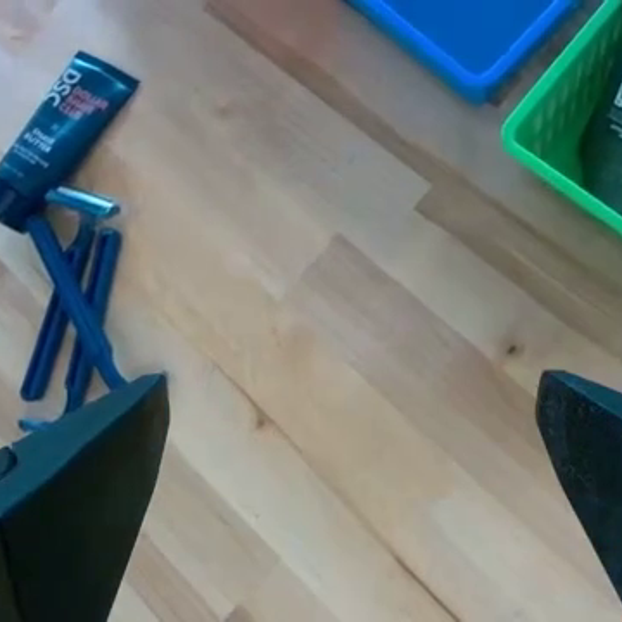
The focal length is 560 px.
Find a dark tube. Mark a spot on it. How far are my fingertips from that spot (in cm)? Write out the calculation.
Where the fingertips would meet: pixel (369, 405), depth ≈ 10.9 cm
Dark tube: pixel (92, 92), depth ≈ 29.8 cm
Forward = object depth - fingertip depth = 29.8 - 10.9 = 18.9 cm
Right of the fingertips ≈ -12.9 cm
Down from the fingertips ≈ -13.4 cm
Straight-line distance = √(forward² + right² + down²) = √(18.9² + (-12.9)² + (-13.4)²) = 26.5 cm
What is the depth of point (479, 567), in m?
0.24
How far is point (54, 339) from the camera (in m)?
0.30
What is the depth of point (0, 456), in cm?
7.1
